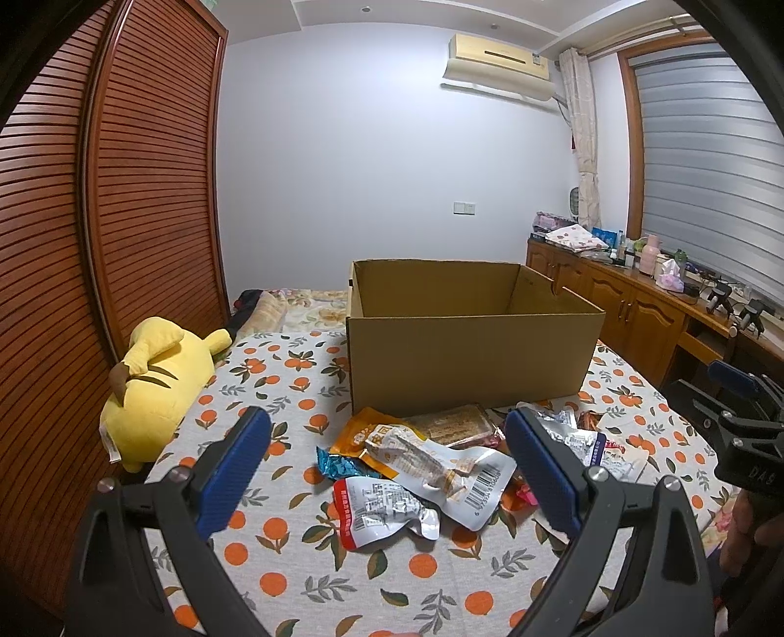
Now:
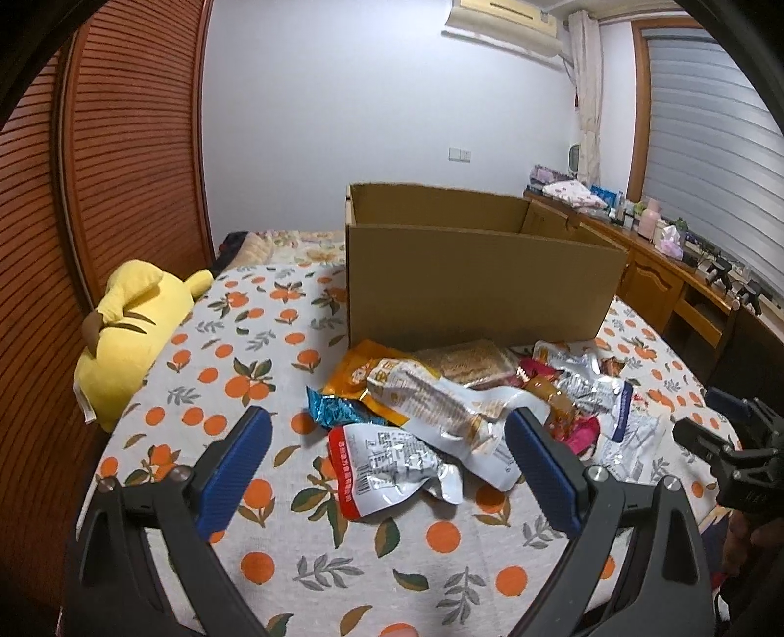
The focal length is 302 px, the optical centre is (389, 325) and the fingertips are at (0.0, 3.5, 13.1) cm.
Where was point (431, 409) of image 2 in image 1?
[416, 466]
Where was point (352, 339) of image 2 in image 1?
[355, 407]
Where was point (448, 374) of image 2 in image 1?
[433, 436]
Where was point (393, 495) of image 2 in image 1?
[382, 532]
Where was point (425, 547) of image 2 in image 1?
[407, 573]
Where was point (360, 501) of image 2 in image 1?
[356, 535]
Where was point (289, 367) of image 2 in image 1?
[302, 429]
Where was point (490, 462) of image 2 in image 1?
[462, 507]
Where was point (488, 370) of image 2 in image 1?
[469, 431]
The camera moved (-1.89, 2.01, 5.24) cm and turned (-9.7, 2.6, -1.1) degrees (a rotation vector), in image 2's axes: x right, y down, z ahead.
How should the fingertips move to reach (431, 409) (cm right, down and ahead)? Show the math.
Same point in image 1: (416, 466)
Lens distortion: small
With the camera's turn undone = (416, 466) rotated by (9.7, -2.6, 1.1) degrees = (399, 408)
Parallax in x = 399 - 431 = -32 px
Pixels from centre = 399 - 389 = 10 px
Depth = (focal length · move right - pixels from centre · move ahead) / parallax = (302 · (-1.89) - 10 · 5.24) / (-32) = (-570.78 - 52.4) / (-32) = -623.18 / (-32) = 19.5 cm
Right of the camera ≈ 2.8 cm
Down from the camera ≈ 5.6 cm
From the fingertips = (right, down, depth) - fingertips = (2.8, 5.6, 19.5) - (0.0, 3.5, 13.1) = (2.8, 2.1, 6.4) cm
Between the fingers? no
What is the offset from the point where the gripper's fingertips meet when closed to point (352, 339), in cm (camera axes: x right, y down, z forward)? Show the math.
Same point in image 1: (355, 407)
Lens distortion: too large to triangulate
Estimated depth ≈ 27.7 cm
Right of the camera = (x - centre x) · depth / focal length = (352 - 389) · 27.7 / 302 = -3.4 cm
Down from the camera = (y - centre y) · depth / focal length = (339 - 325) · 27.7 / 302 = 1.3 cm
From the fingertips = (right, down, depth) - fingertips = (-3.4, 1.3, 27.7) - (0.0, 3.5, 13.1) = (-3.4, -2.2, 14.6) cm
Between the fingers? no
